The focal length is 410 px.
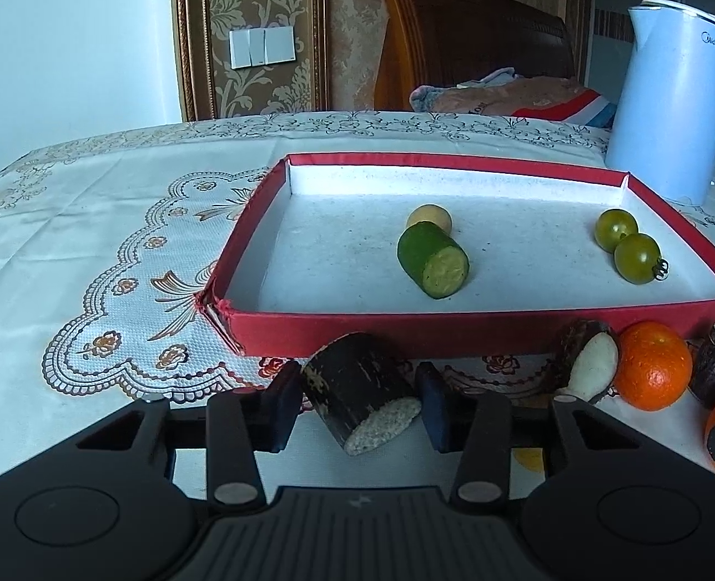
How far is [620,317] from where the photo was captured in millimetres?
169

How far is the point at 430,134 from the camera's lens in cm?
48.8

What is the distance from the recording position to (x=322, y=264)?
0.252 metres

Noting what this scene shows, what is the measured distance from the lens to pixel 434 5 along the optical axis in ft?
3.602

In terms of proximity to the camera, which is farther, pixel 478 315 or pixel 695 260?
pixel 695 260

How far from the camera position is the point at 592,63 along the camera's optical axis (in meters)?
2.758

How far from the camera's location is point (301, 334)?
17.2 cm

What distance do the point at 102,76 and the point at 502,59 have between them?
4.874ft

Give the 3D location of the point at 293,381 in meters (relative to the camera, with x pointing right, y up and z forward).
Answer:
(-0.021, -0.029, 0.131)

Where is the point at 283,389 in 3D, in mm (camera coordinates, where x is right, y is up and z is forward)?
(-21, -28, 116)

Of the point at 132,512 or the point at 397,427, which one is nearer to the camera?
the point at 132,512

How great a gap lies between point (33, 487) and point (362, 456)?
12.1 centimetres

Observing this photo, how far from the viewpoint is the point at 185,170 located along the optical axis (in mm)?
394

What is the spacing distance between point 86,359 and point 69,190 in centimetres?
29.2

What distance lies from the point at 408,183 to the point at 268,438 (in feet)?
0.878

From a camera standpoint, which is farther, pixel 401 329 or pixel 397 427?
pixel 401 329

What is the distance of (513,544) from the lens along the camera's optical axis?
0.159ft

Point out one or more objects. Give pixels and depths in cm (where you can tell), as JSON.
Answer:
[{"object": "tablecloth", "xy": [102, 246], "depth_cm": 27.2}, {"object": "red tray", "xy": [502, 332], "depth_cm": 17.5}, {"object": "small tan fruit", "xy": [432, 215]}]
